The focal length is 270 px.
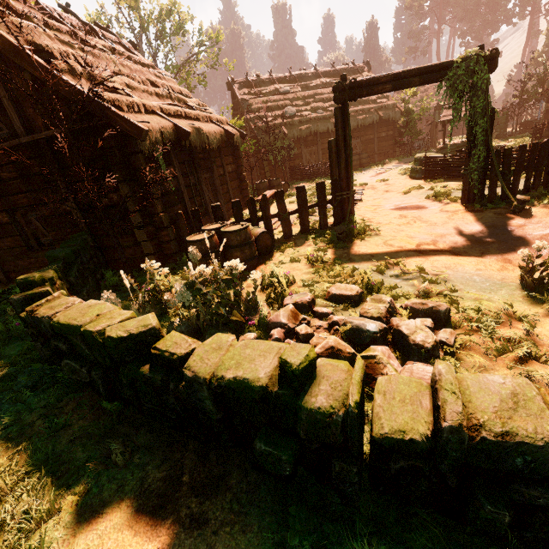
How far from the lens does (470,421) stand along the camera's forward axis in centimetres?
150

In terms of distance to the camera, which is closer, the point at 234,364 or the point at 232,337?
the point at 234,364

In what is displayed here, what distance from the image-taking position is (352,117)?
21172mm

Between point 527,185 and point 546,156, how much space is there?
0.83 meters

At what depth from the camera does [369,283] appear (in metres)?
4.61

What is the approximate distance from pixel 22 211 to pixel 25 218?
0.91 feet

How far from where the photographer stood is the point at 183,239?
7363 millimetres

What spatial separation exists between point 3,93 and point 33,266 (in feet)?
15.4

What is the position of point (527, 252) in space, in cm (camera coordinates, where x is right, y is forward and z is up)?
(370, 402, 32)

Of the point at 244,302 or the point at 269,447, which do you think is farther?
the point at 244,302

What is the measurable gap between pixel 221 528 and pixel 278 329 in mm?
1948

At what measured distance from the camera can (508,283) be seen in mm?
4211

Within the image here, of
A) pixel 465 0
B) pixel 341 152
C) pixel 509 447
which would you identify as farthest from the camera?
pixel 465 0

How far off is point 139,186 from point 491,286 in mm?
7548

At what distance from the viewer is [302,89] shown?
21.9 metres

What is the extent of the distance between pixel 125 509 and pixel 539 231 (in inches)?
316

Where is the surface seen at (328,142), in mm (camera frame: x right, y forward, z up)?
(1487, 7492, 3594)

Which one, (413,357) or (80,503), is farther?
(413,357)

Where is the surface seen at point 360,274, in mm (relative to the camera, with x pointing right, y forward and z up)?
(1616, 5145, 8)

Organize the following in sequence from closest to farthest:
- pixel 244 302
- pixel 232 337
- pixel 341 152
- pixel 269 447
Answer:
1. pixel 269 447
2. pixel 232 337
3. pixel 244 302
4. pixel 341 152

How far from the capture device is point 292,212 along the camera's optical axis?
26.0ft

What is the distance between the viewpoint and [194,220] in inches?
287

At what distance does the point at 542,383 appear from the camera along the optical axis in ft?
8.57
